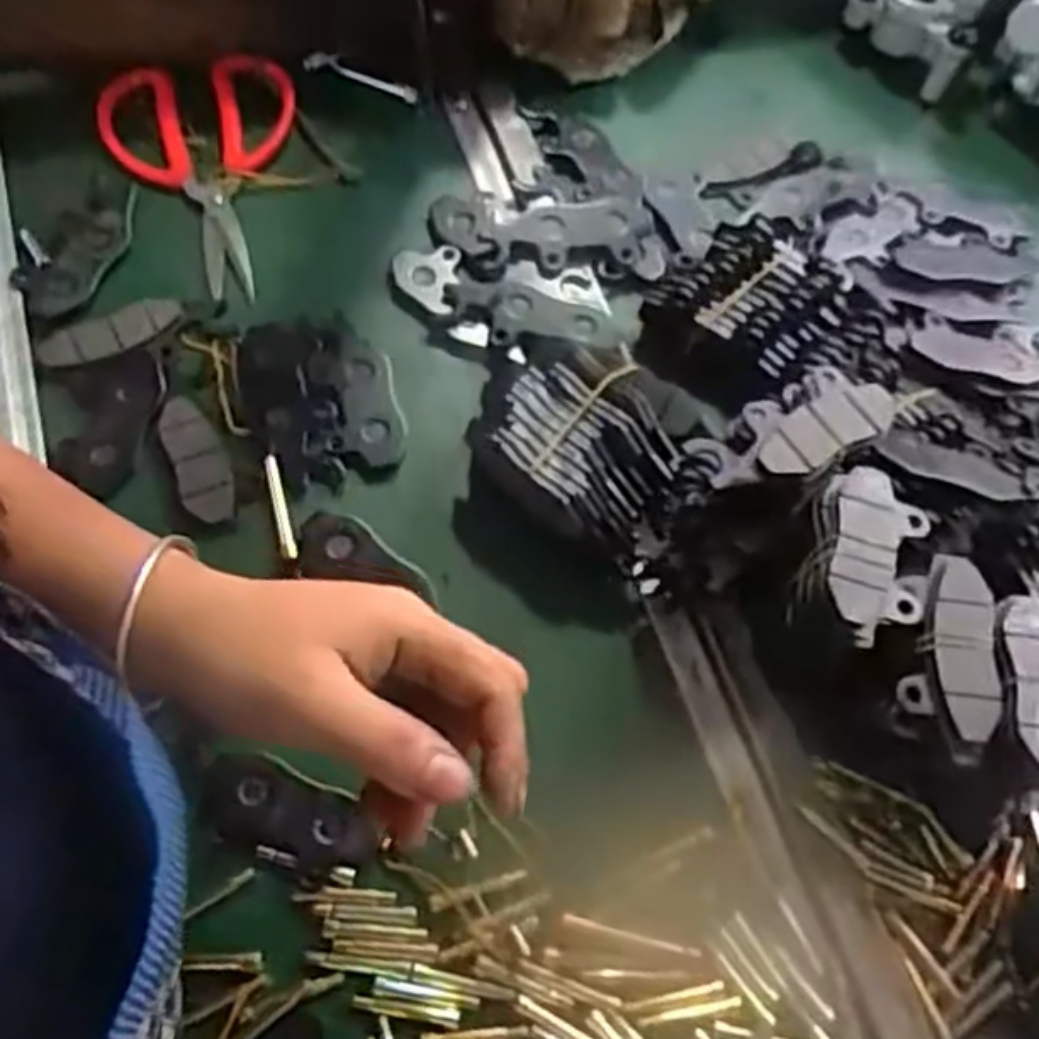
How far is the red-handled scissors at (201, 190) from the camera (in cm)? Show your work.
Edges: (220, 58), (220, 302)
True size across the view ≈ 13.5 cm
Size in the image = 302 − 58 = 244 px
Focal length ≈ 1040 px
Distance from the camera = focal length × true size ÷ size in the image = 1040 × 13.5 ÷ 244 = 57.5 cm
